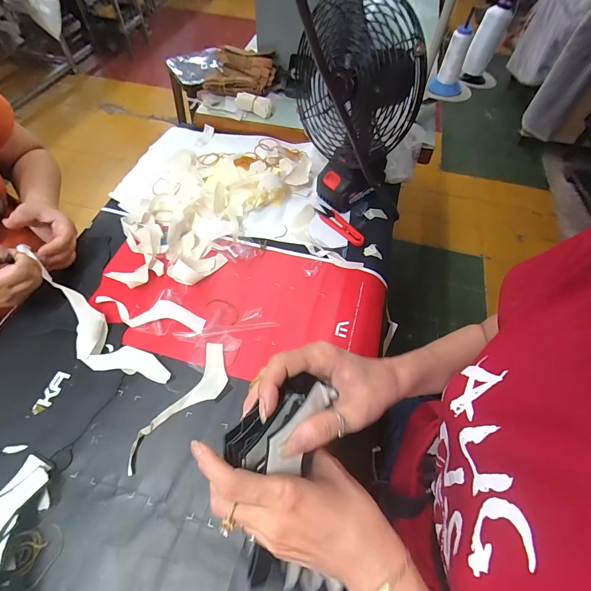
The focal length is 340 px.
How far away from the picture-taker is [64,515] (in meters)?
0.354

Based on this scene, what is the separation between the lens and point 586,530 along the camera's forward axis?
17.5 cm

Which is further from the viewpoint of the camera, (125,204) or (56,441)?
(125,204)

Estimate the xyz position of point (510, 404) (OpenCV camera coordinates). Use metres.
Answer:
(0.154, 0.078, 0.240)

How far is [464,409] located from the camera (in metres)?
0.276

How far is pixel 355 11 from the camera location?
406mm

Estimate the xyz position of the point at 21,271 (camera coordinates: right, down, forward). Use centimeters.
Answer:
(-34.9, -3.1, 42.8)

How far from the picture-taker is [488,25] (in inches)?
27.08

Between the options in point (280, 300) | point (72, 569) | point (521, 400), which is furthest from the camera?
point (280, 300)

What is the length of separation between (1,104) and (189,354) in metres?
0.522

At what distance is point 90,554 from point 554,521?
1.322 feet

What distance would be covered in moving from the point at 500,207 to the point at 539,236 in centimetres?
22.8

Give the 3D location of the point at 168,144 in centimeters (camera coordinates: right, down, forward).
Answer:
(-27.5, -32.8, 73.0)

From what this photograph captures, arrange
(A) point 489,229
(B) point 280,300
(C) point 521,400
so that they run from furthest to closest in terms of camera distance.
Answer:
(A) point 489,229, (B) point 280,300, (C) point 521,400

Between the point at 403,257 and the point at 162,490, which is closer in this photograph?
the point at 162,490

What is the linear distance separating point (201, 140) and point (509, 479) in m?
0.797

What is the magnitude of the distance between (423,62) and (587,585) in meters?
0.471

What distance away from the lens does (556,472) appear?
19.7cm

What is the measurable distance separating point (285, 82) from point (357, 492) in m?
0.851

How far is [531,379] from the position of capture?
237mm

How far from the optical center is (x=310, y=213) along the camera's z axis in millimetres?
600

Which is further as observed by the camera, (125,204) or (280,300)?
(125,204)

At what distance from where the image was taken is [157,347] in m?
0.459
